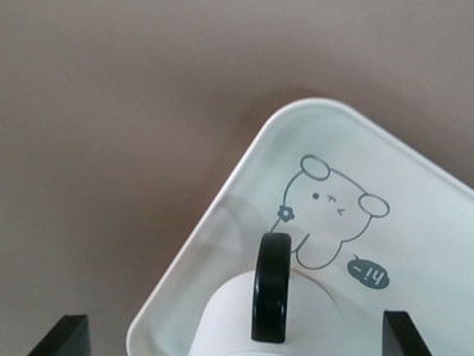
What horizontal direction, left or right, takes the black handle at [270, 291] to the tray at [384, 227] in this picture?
right
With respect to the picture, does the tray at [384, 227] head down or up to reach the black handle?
down
